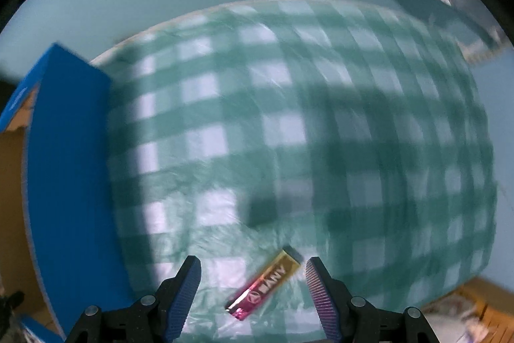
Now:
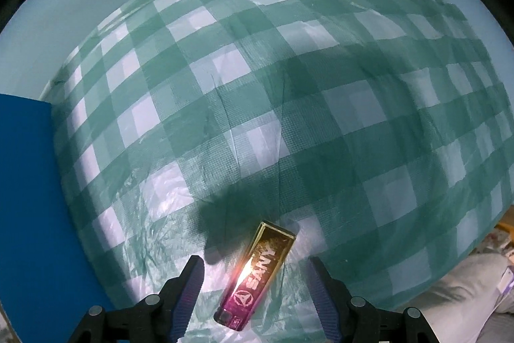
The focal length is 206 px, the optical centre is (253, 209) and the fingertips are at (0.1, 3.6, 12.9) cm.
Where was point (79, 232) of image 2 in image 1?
[113, 210]
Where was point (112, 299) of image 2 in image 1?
[132, 283]
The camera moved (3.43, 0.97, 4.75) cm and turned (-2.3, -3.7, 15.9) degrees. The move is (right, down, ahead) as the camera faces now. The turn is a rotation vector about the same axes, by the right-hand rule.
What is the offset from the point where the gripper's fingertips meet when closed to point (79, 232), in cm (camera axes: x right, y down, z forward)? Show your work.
Same point in image 1: (113, 210)
Lens distortion: too large to triangulate
Depth by eye ≈ 13.5 cm
Right of the camera ≈ -15.6 cm
Down from the camera ≈ 2.1 cm
Offset = (right, down, depth) - fingertips = (-15.6, 2.1, 13.5) - (0.1, 3.6, 12.9) = (-15.7, -1.5, 0.6) cm
Between the fingers? no
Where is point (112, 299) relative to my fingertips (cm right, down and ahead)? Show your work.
Same point in image 1: (132, 283)
Lens distortion: too large to triangulate
Depth by eye ≈ 14.0 cm
Right of the camera ≈ -12.7 cm
Down from the camera ≈ 8.2 cm
Offset = (right, down, depth) - fingertips = (-12.7, 8.2, 14.0) - (0.1, 3.6, 12.9) = (-12.8, 4.6, 1.1) cm
Between the fingers? no
